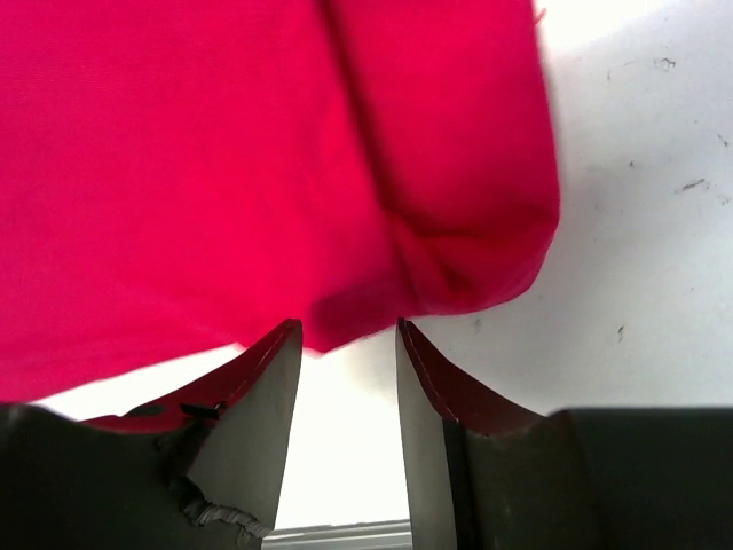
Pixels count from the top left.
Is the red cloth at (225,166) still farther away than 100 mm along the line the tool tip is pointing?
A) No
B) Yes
A
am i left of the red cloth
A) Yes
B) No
B
